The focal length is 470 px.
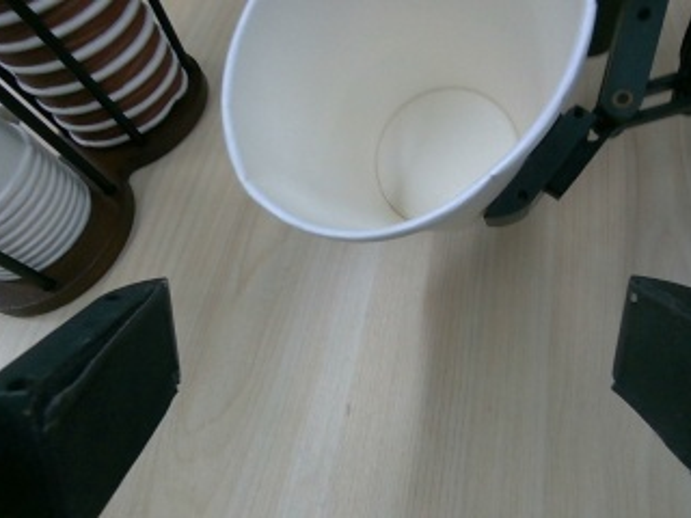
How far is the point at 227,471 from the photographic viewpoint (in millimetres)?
200

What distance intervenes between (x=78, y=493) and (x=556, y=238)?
20.6cm

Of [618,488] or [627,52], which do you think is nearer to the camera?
[627,52]

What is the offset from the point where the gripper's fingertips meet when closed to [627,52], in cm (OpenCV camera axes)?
(6.2, -6.2, 0.9)

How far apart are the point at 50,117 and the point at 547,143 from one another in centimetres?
30.2

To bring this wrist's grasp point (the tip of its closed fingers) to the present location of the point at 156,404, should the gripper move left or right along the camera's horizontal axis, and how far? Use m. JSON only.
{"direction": "left", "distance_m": 0.046}

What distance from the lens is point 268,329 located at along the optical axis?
0.747 ft

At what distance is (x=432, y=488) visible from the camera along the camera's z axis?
0.18 m

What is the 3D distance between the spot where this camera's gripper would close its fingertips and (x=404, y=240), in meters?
0.12

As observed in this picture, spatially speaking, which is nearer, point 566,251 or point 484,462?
point 484,462

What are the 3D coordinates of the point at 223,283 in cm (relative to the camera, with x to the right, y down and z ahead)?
(-6.4, 1.3, 24.7)

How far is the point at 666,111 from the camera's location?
0.13m

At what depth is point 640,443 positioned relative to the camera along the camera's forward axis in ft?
0.55

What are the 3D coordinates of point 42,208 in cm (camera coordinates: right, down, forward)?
(-15.6, -2.6, 24.5)

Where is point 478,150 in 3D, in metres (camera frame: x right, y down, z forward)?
(0.040, -0.033, 0.139)

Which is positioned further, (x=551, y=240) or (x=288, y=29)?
(x=551, y=240)

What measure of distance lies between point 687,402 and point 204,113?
1.019 feet

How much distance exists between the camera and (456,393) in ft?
0.63

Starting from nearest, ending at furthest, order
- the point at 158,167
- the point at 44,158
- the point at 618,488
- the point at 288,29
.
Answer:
1. the point at 288,29
2. the point at 618,488
3. the point at 44,158
4. the point at 158,167

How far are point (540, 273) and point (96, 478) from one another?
190 mm

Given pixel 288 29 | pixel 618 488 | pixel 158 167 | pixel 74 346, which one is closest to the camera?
pixel 74 346

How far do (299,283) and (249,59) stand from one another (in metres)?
0.14

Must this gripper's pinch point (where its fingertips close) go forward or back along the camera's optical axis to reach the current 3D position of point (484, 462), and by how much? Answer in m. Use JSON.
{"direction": "forward", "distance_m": 0.065}

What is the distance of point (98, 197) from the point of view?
0.28 m

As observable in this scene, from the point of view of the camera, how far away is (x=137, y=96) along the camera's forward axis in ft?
0.91

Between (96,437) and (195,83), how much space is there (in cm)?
29.3

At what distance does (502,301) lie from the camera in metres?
0.21
